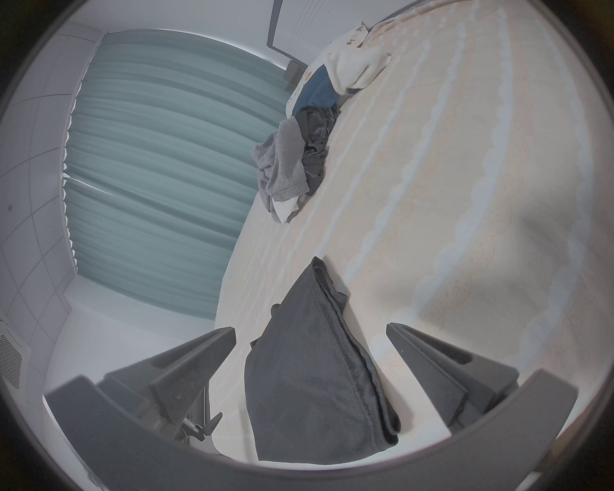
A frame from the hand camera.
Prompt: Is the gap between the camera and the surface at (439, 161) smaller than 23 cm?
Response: Yep.

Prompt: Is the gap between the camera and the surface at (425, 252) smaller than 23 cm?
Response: Yep.

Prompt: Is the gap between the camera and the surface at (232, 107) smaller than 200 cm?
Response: Yep.

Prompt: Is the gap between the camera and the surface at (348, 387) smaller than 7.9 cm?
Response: Nope.

